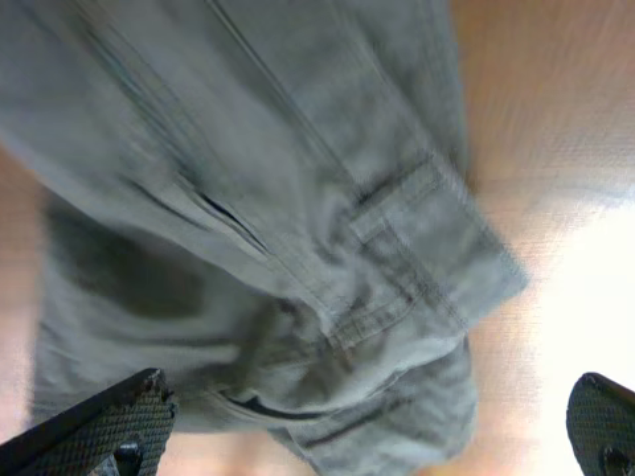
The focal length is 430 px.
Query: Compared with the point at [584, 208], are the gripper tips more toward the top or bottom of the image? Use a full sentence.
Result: The gripper tips are nearer the bottom of the image than the point at [584, 208].
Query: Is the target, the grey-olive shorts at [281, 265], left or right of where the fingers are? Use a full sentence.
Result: To bring the tool in line with the grey-olive shorts at [281, 265], nudge it left.
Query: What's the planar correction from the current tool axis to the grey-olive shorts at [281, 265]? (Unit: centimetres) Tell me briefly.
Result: The gripper should go 5.8 centimetres left and 6.1 centimetres down.
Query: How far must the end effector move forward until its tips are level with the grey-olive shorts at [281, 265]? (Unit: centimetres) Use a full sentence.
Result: The approach depth from the fingertips to the grey-olive shorts at [281, 265] is about 17.3 centimetres.
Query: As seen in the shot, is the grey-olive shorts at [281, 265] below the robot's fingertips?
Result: No.
